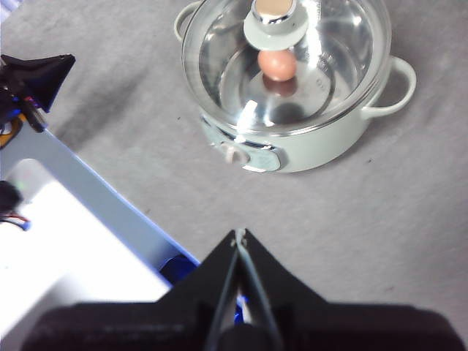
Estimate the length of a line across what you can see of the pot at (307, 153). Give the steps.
Actual span ≈ 25.2 cm
Edge pixels: (189, 86), (415, 86)
Span in the image = 415 - 189 = 226 px
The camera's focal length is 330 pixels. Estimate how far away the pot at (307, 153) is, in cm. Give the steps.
Distance from the camera = focal length * actual span / span in the image = 330 * 25.2 / 226 = 36.8 cm
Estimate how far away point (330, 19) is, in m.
0.433
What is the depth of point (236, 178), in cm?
49.0
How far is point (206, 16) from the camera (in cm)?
43.3
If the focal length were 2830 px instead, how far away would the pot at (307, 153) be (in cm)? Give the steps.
Distance from the camera = focal length * actual span / span in the image = 2830 * 25.2 / 226 = 315.6 cm
